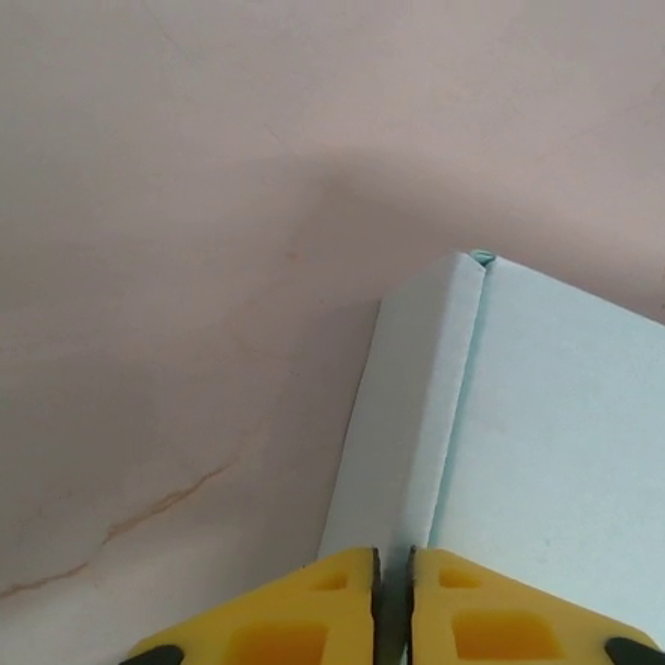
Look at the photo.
Query: How far must the arm move sideways so the gripper is aligned with the paper box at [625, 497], in cm?
Result: right by 4.4
Query: Along the approach vector, what's the offset from the TCP to the paper box, in cm? Leave out the unit.
Result: 2.1
